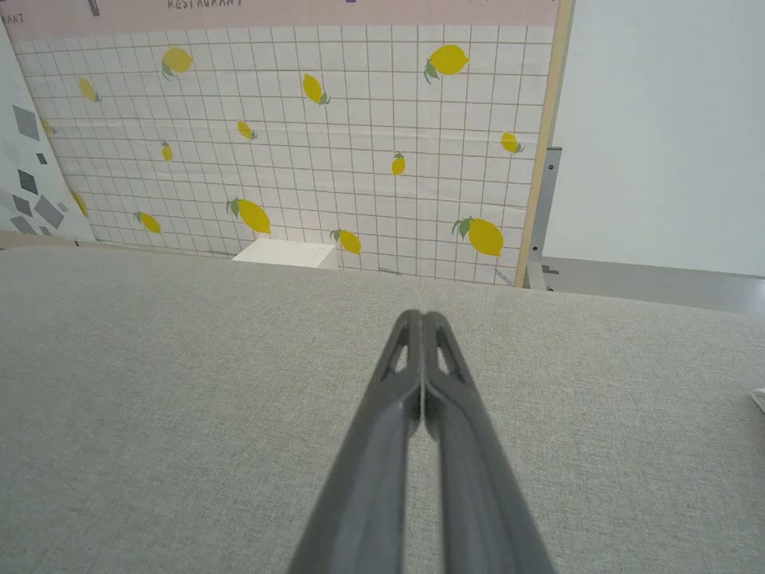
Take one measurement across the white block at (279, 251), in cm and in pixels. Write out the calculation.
True size ≈ 24.1 cm
Opposite edges: (245, 248), (336, 257)
Size in pixels = sqrt((336 - 245)^2 + (257 - 248)^2) = 91 px
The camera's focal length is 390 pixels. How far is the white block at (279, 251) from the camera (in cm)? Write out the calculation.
Depth = focal length * true size / size in pixels = 390 * 24.1 / 91 = 103.3 cm
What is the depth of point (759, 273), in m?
0.999
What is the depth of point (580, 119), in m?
0.906
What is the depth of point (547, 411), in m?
0.275
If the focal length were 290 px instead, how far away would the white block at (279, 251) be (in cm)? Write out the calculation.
Depth = focal length * true size / size in pixels = 290 * 24.1 / 91 = 76.8 cm
